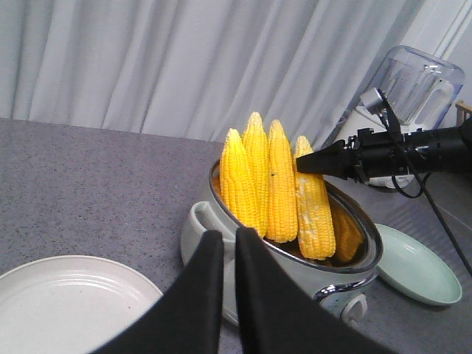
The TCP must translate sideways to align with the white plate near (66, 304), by 0.16 m left.
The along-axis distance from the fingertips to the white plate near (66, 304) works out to 0.20 m.
